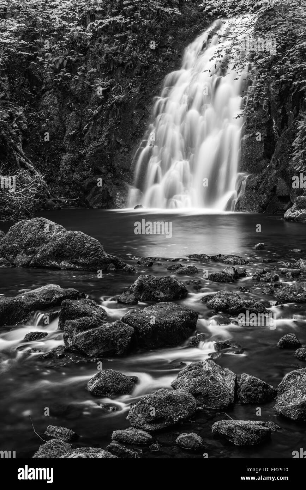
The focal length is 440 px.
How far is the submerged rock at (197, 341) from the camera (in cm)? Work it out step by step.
Edge pixels: (189, 346), (204, 334)
Real size ≈ 24.8 cm
Size in pixels = √((204 − 189)² + (346 − 334)²) = 19 px
Depth = focal length × real size / size in pixels = 440 × 24.8 / 19 = 574.3 cm
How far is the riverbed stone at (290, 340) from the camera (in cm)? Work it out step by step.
Edge pixels: (277, 344), (301, 344)
Real size ≈ 29.9 cm
Size in pixels = 301 − 277 = 24 px
Depth = focal length × real size / size in pixels = 440 × 29.9 / 24 = 548.2 cm
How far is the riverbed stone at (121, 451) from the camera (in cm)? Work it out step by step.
Edge pixels: (108, 444), (134, 458)
Real size ≈ 23.1 cm
Size in pixels = √((134 − 108)² + (458 − 444)²) = 30 px
Depth = focal length × real size / size in pixels = 440 × 23.1 / 30 = 338.8 cm
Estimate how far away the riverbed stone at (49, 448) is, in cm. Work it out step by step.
Edge pixels: (32, 458), (71, 448)
Real size ≈ 30.5 cm
Size in pixels = √((71 − 32)² + (458 − 448)²) = 40 px
Depth = focal length × real size / size in pixels = 440 × 30.5 / 40 = 335.5 cm
